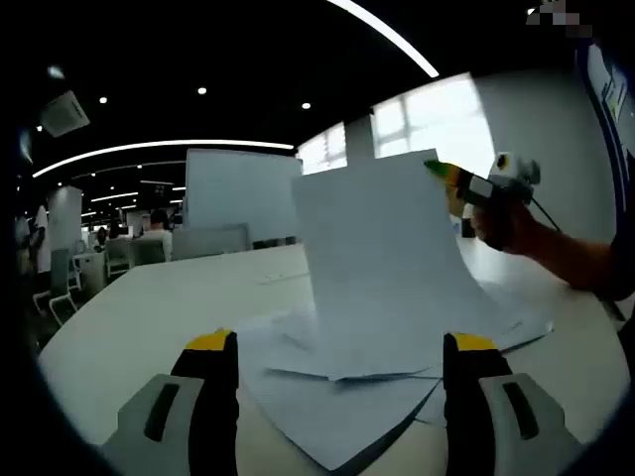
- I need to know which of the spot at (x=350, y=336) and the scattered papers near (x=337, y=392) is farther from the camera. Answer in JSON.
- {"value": "spot at (x=350, y=336)"}
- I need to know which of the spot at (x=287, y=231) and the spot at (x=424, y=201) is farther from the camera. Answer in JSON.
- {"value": "spot at (x=287, y=231)"}
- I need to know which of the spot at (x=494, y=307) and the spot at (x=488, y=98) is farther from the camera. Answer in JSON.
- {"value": "spot at (x=488, y=98)"}
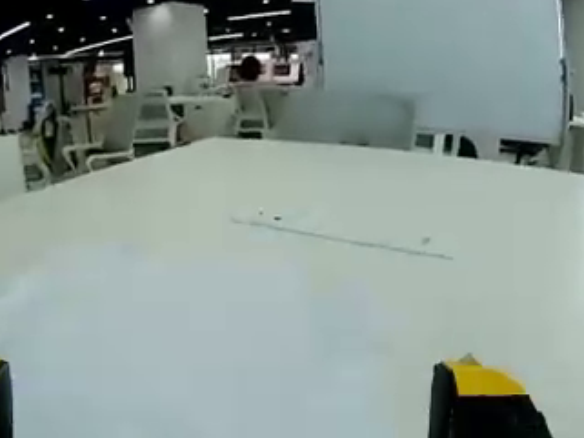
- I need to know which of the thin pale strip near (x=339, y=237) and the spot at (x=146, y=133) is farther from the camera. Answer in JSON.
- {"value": "spot at (x=146, y=133)"}
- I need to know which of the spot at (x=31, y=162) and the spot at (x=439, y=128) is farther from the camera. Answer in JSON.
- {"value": "spot at (x=31, y=162)"}
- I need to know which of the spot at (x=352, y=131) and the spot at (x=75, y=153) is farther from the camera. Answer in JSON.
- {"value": "spot at (x=75, y=153)"}
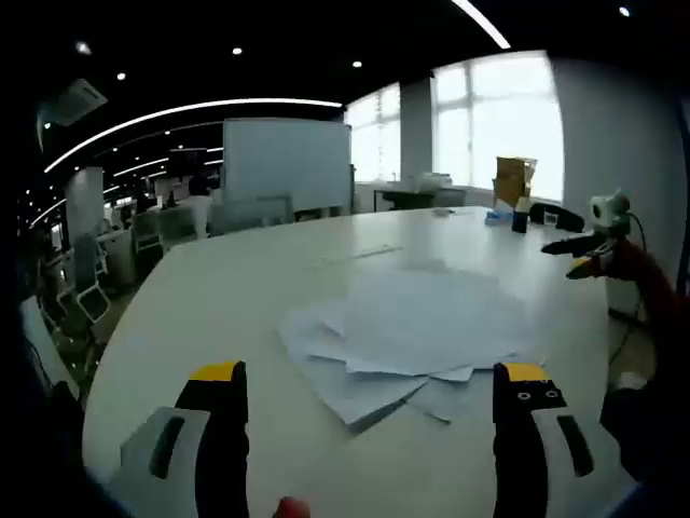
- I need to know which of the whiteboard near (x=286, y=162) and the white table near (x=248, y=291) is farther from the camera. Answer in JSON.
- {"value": "whiteboard"}
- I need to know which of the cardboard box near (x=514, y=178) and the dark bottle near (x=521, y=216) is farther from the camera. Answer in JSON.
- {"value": "cardboard box"}
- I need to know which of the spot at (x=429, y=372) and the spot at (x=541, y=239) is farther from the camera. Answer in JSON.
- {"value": "spot at (x=541, y=239)"}
